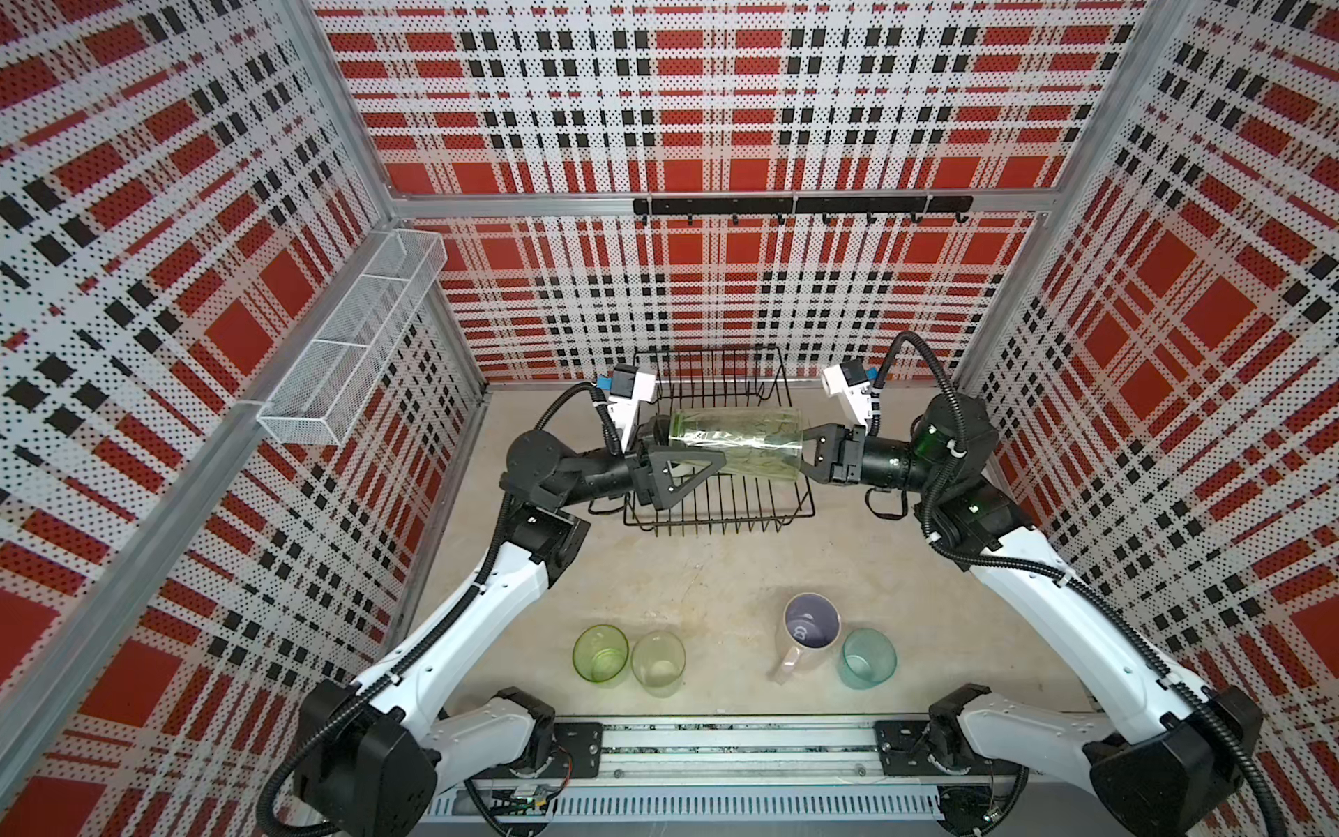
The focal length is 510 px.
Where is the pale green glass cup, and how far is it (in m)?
(658, 650), 0.739 m
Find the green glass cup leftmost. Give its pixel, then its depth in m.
(601, 653), 0.831 m
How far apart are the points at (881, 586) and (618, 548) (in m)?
0.487
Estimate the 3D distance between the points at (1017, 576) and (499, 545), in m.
0.506
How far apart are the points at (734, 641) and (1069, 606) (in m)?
0.523
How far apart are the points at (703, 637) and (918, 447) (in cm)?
51.0
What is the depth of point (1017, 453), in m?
1.076
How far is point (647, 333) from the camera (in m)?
1.191
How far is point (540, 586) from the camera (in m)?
0.533
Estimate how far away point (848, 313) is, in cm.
115.2
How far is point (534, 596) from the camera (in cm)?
53.3
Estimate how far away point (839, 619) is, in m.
0.764
